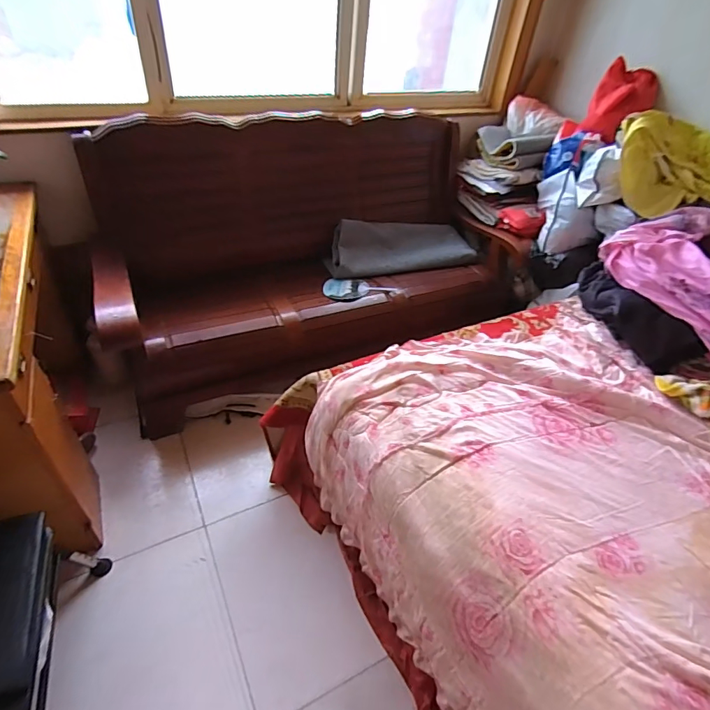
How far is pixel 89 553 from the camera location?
3.961 feet

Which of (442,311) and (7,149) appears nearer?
(7,149)

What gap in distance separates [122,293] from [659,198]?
6.086 feet

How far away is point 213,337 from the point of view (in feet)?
4.976

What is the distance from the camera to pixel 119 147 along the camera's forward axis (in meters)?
1.381

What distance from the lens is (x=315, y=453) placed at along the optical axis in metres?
1.242

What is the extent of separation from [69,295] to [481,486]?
1483mm

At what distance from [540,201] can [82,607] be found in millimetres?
2108

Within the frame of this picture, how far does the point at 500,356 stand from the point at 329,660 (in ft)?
3.148

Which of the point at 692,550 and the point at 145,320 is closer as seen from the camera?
the point at 692,550

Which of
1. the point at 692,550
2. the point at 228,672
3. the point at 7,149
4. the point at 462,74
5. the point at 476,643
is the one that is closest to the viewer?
the point at 476,643

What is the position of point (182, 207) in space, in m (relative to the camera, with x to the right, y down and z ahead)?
(-0.595, -0.506, 1.502)

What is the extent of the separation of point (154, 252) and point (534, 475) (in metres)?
1.345

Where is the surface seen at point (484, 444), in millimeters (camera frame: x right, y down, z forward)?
(331, 228, 1116)

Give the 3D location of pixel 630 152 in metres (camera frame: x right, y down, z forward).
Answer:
(0.934, -0.686, 1.481)

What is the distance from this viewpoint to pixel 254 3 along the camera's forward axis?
1542 mm

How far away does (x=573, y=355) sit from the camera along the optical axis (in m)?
1.372

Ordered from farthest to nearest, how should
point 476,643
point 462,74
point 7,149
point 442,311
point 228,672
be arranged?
point 462,74 > point 442,311 > point 7,149 > point 228,672 > point 476,643

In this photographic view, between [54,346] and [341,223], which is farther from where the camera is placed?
[341,223]

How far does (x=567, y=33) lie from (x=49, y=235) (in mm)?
2175

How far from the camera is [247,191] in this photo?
161.8 centimetres

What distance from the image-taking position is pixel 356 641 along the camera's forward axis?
3.800ft

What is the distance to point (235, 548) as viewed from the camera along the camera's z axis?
52.01 inches
